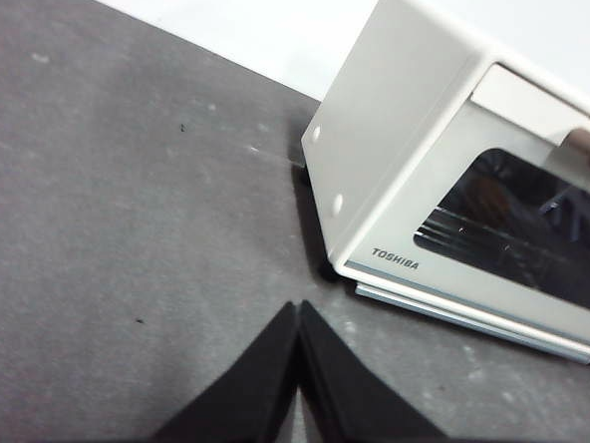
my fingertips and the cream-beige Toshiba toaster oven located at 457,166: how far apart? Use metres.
Estimated at 0.201 m.
